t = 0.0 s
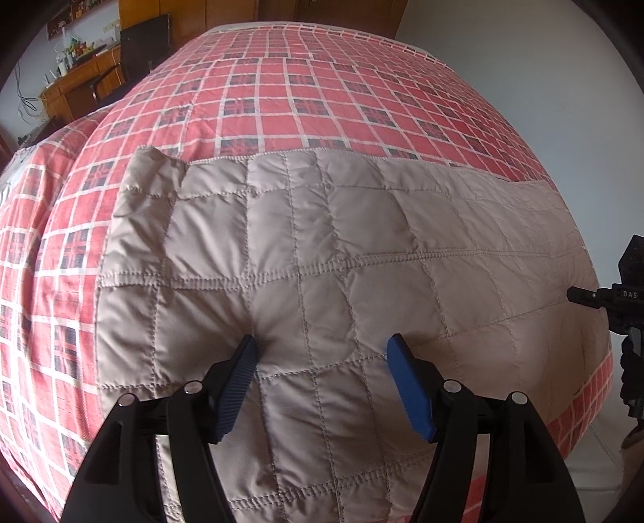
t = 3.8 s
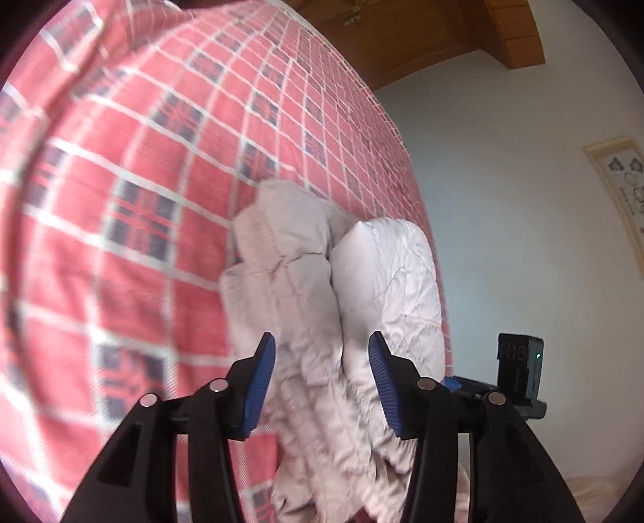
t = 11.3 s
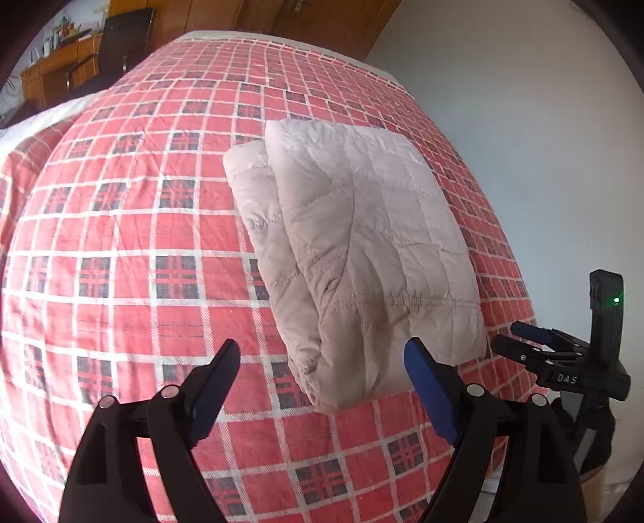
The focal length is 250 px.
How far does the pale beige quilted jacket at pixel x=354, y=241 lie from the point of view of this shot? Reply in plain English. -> Roughly 17.7 cm.
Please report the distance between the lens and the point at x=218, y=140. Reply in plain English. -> Estimated at 29.7 cm.
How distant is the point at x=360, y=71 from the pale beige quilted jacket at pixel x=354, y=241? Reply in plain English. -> They're about 102.8 cm apart.
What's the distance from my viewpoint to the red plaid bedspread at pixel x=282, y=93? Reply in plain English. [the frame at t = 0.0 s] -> Its depth is about 27.5 cm.
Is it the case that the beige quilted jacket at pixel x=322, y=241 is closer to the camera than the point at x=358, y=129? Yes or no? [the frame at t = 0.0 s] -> yes
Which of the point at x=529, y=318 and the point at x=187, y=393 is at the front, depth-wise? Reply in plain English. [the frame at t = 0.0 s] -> The point at x=187, y=393 is in front.
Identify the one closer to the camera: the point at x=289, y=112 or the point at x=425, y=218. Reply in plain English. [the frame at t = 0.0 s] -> That's the point at x=425, y=218.
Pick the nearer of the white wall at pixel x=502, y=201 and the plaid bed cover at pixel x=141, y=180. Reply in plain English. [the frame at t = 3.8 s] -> The plaid bed cover, I think.
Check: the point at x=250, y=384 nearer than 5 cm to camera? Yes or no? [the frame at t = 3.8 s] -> no
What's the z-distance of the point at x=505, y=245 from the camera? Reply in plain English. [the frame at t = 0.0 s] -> 16.4 cm, roughly.
